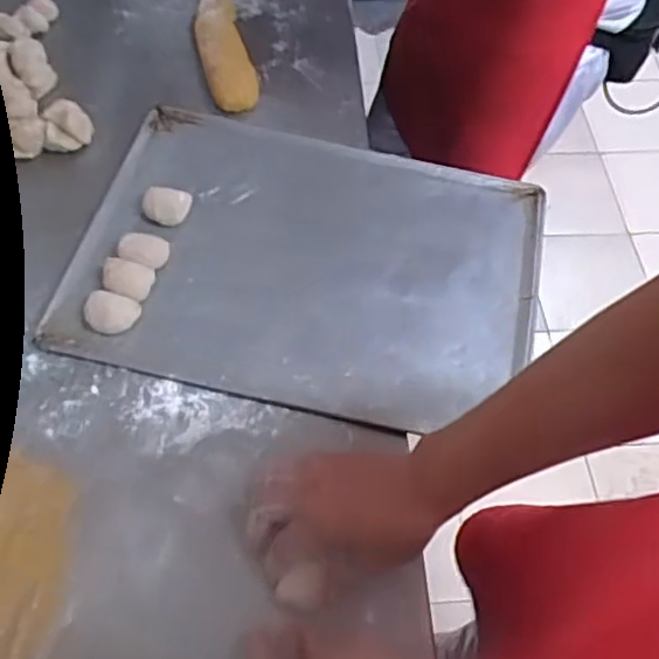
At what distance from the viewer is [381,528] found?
0.497 meters

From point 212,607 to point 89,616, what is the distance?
9.2 centimetres

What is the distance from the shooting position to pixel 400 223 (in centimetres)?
77.0

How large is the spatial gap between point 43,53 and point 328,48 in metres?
0.354

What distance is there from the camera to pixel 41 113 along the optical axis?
82.2cm

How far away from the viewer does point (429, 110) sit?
99.7cm

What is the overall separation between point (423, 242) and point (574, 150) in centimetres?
148.9

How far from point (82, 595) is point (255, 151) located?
502 mm

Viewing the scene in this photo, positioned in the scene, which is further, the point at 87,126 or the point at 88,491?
the point at 87,126

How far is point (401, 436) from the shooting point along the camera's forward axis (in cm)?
63.0

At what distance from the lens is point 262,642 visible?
503mm

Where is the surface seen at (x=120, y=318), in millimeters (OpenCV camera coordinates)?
(-198, -11, 669)

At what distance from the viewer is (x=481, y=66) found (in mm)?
927

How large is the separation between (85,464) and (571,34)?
2.455 feet

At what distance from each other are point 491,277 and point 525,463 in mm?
308

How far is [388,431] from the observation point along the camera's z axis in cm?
63.2

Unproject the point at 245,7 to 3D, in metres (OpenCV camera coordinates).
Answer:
(-0.118, -0.453, 0.992)

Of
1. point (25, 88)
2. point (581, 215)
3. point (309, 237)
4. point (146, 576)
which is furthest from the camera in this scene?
point (581, 215)

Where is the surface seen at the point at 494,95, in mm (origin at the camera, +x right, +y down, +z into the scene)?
(227, -321, 966)

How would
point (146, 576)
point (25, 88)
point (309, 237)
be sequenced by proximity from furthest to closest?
1. point (25, 88)
2. point (309, 237)
3. point (146, 576)

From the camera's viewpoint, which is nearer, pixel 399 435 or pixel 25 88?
pixel 399 435

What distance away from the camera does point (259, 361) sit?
66.2 cm

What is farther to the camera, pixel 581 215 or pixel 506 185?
pixel 581 215
